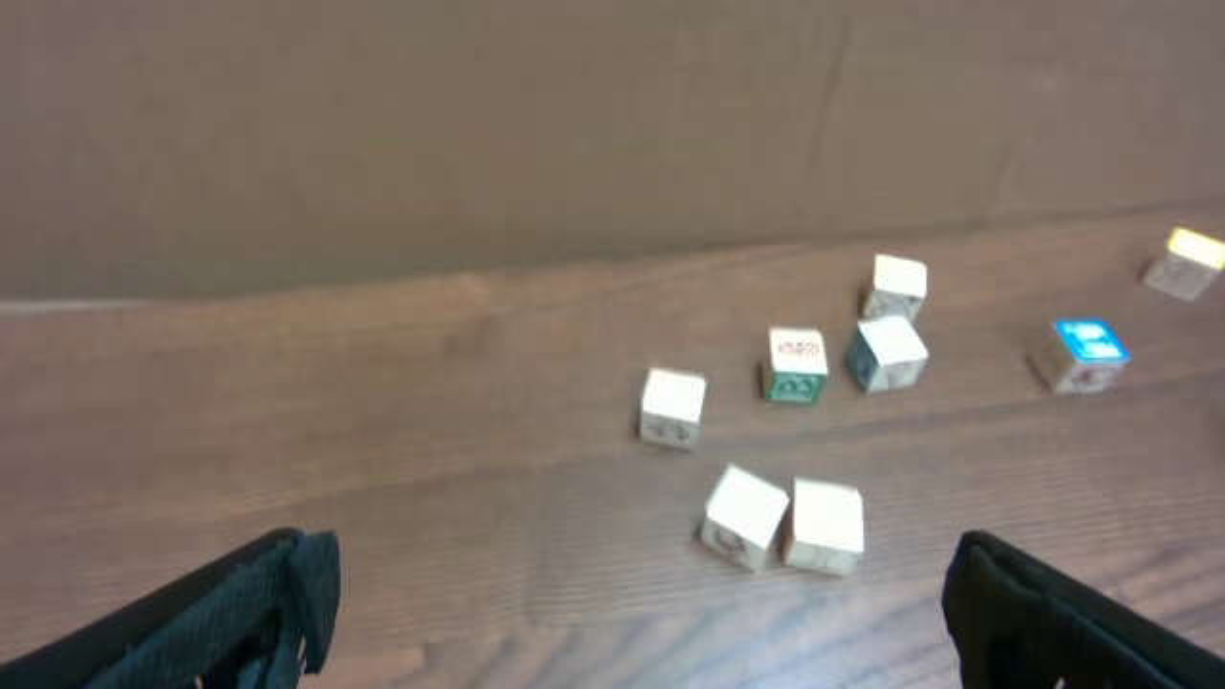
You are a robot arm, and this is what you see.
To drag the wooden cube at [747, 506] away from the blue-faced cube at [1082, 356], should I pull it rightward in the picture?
No

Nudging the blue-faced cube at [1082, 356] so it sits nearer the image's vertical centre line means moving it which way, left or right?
Left

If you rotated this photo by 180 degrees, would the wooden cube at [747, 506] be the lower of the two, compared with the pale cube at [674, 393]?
No

